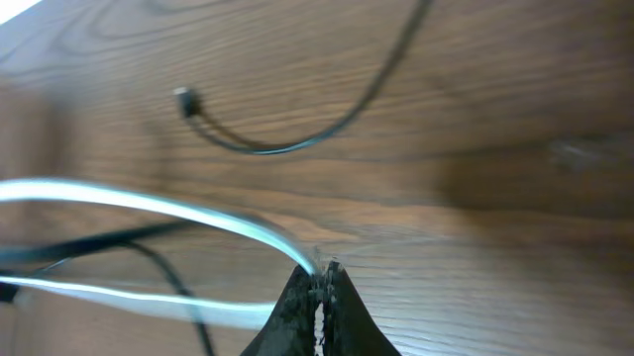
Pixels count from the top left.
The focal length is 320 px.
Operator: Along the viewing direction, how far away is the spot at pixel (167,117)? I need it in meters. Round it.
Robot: About 0.30 m
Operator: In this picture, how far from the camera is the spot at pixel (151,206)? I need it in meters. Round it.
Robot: About 0.28 m
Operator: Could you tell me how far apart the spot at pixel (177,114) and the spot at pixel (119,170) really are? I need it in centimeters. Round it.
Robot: About 9 cm
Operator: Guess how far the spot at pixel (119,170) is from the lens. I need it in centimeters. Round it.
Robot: About 32 cm
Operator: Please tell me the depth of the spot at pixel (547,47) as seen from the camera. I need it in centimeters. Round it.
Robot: About 17 cm
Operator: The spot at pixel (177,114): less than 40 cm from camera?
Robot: Yep
